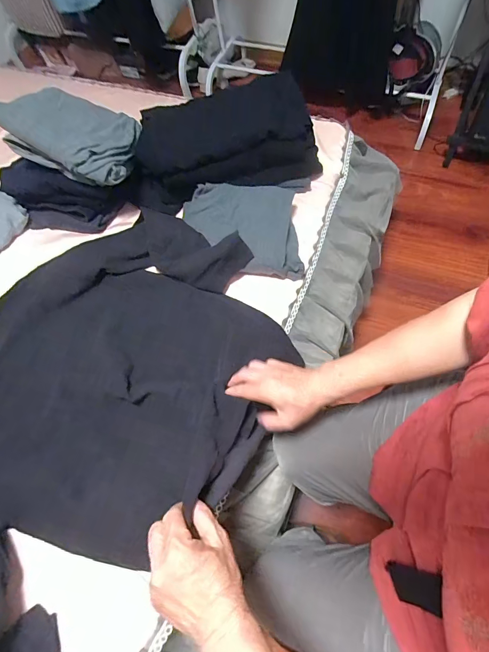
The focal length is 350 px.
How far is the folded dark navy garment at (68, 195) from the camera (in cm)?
73.8
